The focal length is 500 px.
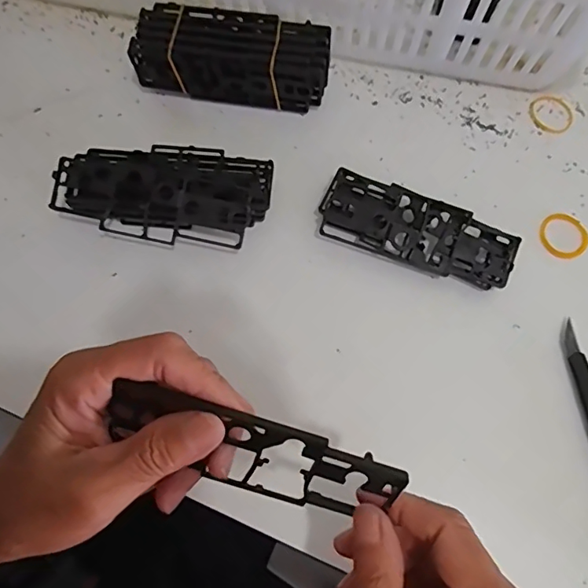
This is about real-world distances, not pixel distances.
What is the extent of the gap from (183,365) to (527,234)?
10.09 inches

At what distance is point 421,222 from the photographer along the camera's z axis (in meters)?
0.329

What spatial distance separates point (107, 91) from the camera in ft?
1.245

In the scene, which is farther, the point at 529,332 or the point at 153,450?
the point at 529,332

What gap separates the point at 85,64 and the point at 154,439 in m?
0.320

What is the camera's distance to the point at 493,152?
362 mm

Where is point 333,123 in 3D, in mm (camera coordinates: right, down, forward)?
(29, -124, 373)

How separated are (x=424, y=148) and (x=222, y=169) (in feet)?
0.477

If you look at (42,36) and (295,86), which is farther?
(42,36)

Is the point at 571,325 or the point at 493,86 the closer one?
the point at 571,325

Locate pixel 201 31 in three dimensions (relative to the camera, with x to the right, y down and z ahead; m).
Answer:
(-0.061, -0.174, 0.344)

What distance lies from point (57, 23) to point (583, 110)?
407 millimetres

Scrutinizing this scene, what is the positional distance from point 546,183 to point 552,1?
111 mm

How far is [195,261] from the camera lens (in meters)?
0.331

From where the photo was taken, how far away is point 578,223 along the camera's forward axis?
1.120ft

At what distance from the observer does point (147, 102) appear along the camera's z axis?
1.237ft

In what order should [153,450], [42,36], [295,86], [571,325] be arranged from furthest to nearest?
[42,36] > [295,86] > [571,325] > [153,450]

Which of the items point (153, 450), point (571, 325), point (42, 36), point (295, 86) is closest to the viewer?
point (153, 450)

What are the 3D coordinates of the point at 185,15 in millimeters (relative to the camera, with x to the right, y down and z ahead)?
(-72, -186, 346)

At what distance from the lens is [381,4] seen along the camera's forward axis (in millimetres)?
326

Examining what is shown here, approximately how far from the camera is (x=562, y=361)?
1.008 feet

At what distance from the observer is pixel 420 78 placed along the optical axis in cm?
38.3

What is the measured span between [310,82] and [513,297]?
195 mm
